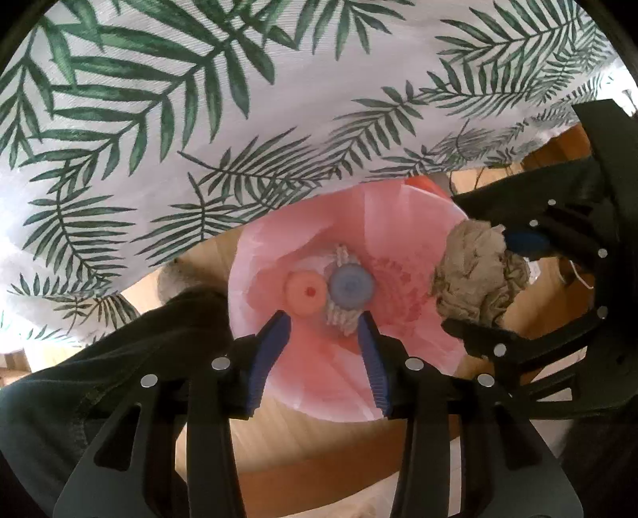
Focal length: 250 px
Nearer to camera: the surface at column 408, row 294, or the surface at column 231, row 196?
surface at column 231, row 196
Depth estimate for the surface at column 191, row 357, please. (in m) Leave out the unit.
0.233
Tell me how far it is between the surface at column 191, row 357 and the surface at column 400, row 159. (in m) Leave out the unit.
0.292
